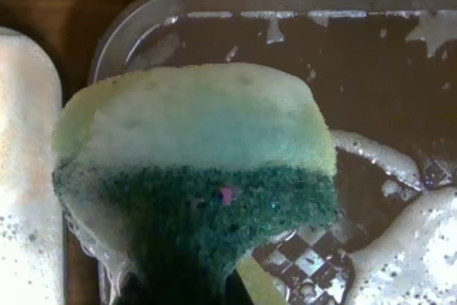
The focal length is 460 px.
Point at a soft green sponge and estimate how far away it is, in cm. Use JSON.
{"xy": [196, 158], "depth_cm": 7.6}
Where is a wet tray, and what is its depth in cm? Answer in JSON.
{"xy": [450, 68], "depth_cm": 22.2}
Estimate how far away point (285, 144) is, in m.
0.079
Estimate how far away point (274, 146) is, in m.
0.078
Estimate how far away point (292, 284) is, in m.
0.241
